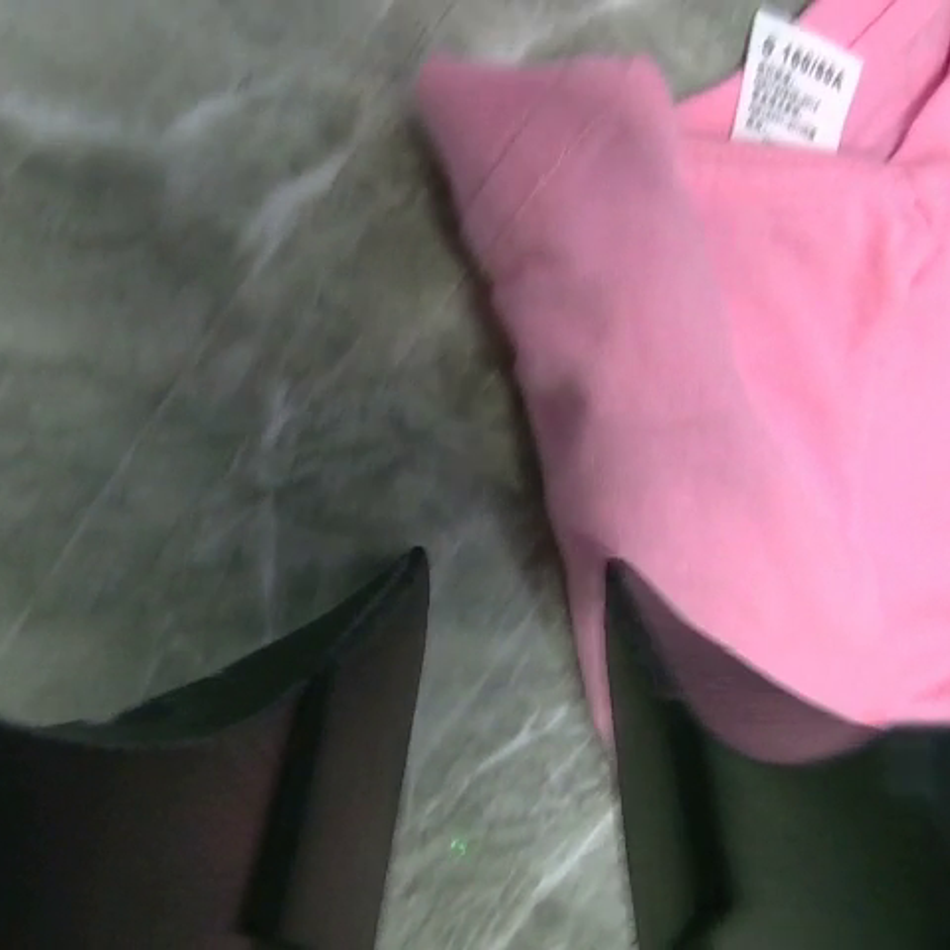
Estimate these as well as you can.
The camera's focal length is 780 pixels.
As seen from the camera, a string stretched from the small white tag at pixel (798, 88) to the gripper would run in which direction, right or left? left
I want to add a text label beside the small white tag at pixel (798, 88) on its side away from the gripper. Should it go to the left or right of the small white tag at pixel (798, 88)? right
